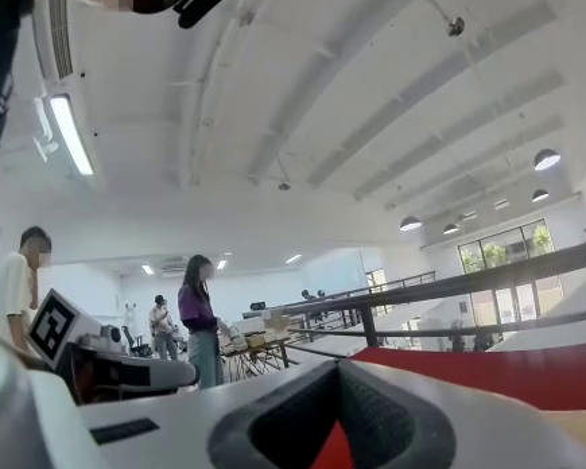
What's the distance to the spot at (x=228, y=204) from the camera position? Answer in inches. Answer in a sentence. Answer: In this image, the depth of the spot at (x=228, y=204) is roughly 173.8 inches.
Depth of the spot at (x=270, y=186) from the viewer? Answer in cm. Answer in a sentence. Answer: In camera coordinates, the spot at (x=270, y=186) has a depth of 486.9 centimeters.
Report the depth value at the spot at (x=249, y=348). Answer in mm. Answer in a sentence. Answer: Measured from the camera, the spot at (x=249, y=348) is 1654 millimeters away.
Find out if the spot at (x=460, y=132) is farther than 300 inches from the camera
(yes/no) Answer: No
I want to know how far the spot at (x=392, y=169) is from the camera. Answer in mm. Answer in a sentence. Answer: The camera sees the spot at (x=392, y=169) at a depth of 4739 millimeters.
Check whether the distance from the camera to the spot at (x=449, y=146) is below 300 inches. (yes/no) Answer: Yes
